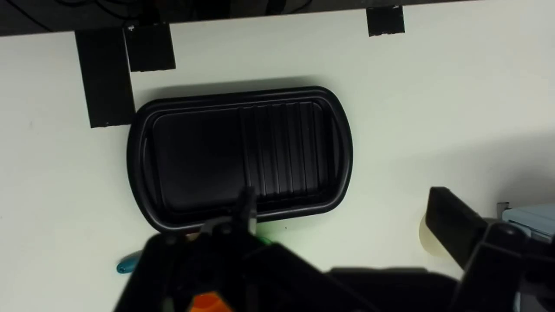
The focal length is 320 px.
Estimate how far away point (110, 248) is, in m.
0.377
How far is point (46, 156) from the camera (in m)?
0.352
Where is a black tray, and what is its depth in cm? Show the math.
Location: (265, 140)
Endpoints: (127, 169), (352, 150)
Span in the image = √((352 − 127)² + (169 − 150)²) = 226 px
Actual span ≈ 26.3 cm
Depth = focal length × actual span / span in the image = 320 × 26.3 / 226 = 37.2 cm
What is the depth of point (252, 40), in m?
0.377
